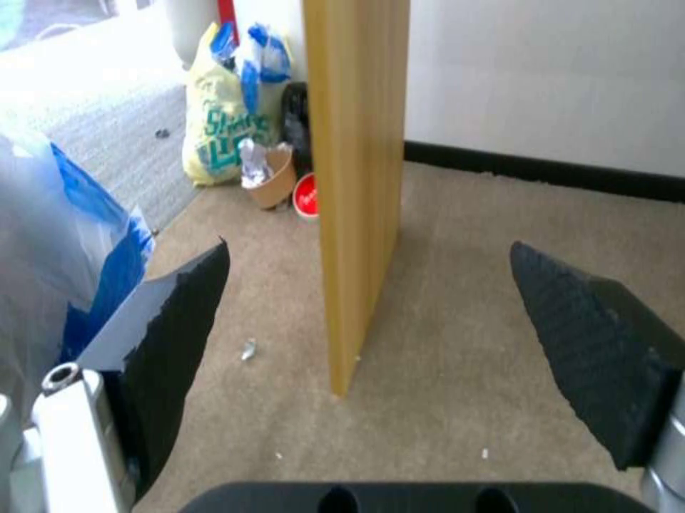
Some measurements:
1. Let me know the depth of the spot at column 583, row 149. In centimeters, please. Format: JSON
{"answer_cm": 87.4}
2. The spot at column 583, row 149 from the spot at column 309, row 306, distance? In centimeters, please. Format: JSON
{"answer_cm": 75.3}
3. Depth of the spot at column 142, row 155 from the viewer? In centimeters, please. Format: JSON
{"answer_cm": 119.3}
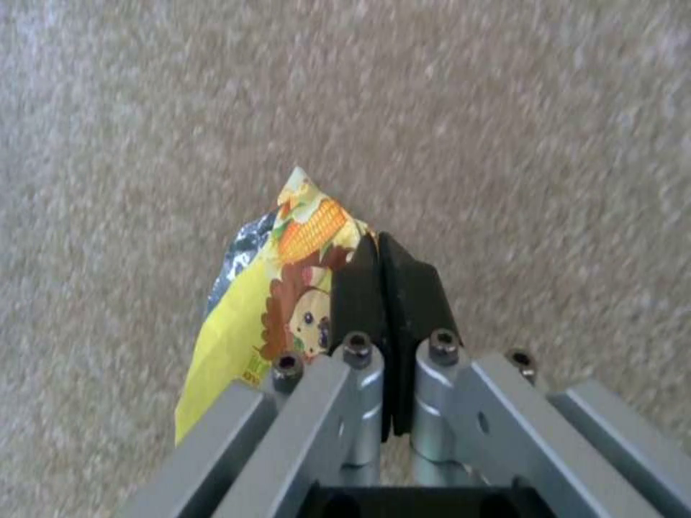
4. Let me know the depth of the spot at column 597, row 154. In centimeters, please. Format: JSON
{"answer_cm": 15.0}
5. The spot at column 593, row 119 from the spot at column 536, row 347, distance? In centimeters, please. Format: JSON
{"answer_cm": 7.9}
6. Depth of the spot at column 522, row 162 from the viewer? In centimeters, please. Format: JSON
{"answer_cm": 15.6}
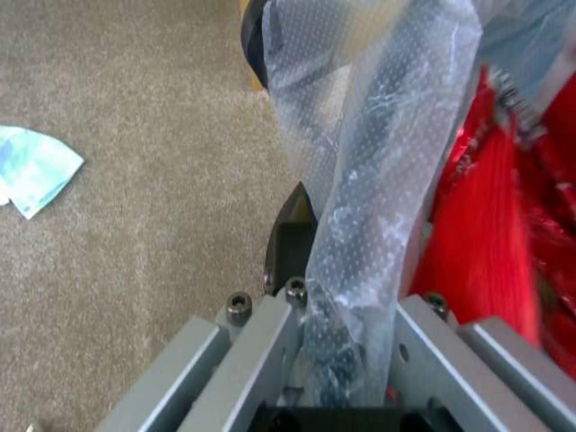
7. Let me know the depth of the spot at column 183, row 177. In centimeters, please. Format: JSON
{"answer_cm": 43.8}
8. The spot at column 148, row 32 from the spot at column 183, row 177, distance? In centimeters, please. Format: JSON
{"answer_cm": 23.6}
9. Depth of the spot at column 37, row 401 from the viewer? In centimeters, please. Format: JSON
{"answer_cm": 32.9}
